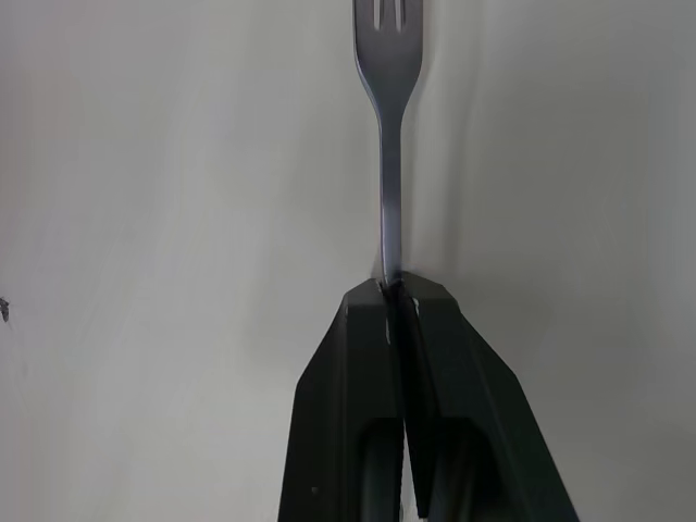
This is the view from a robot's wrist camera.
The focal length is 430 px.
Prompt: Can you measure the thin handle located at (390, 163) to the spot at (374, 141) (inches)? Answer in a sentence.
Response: As the crow flies, the thin handle located at (390, 163) to the spot at (374, 141) is 0.3 in.

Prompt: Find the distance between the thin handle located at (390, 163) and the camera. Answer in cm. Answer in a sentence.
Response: The thin handle located at (390, 163) has a depth from the camera of 9.5 cm.

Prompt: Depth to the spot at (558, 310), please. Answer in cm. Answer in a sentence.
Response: The distance from the camera to the spot at (558, 310) is 9.5 cm.

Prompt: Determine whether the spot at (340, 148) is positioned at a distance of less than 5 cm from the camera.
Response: no

